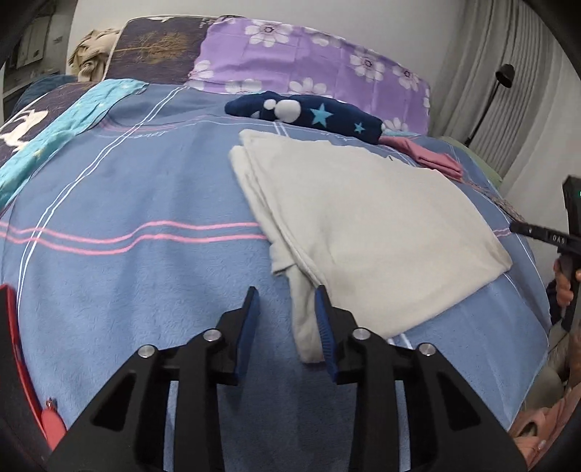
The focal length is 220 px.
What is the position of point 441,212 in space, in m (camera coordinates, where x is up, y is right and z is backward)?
(0.033, 0.216, -0.259)

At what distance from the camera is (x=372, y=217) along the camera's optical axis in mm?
204

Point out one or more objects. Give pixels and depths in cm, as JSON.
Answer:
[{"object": "blue bedspread", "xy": [127, 291], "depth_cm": 11.4}]

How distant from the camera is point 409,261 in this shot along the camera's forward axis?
6.85 inches

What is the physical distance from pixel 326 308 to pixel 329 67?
1247 millimetres

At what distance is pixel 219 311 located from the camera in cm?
11.8

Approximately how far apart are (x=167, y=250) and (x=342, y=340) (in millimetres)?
127

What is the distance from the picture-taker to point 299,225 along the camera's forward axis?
0.523 feet

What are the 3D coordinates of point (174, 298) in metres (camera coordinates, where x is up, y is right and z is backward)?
(-0.037, -0.068, -0.118)

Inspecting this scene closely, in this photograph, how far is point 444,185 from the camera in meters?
0.365

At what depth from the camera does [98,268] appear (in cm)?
11.9

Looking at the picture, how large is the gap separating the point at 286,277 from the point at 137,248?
0.370ft

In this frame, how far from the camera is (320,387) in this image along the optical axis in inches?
3.80

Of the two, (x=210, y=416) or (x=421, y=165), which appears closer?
(x=210, y=416)

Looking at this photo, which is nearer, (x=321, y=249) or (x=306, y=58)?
(x=321, y=249)

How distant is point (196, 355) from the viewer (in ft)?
0.205

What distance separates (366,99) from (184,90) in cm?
95.3

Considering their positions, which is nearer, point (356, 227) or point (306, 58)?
point (356, 227)
